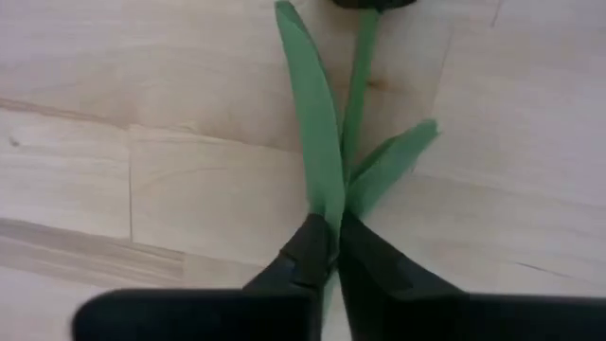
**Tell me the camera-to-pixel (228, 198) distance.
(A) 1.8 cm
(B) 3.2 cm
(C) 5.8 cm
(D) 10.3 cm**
D

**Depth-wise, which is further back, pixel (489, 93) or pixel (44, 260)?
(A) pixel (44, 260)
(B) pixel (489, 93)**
A

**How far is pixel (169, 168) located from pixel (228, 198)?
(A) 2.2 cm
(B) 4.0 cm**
A

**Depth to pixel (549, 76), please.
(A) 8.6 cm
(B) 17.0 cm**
A

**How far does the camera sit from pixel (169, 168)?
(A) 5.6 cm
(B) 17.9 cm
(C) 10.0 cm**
C

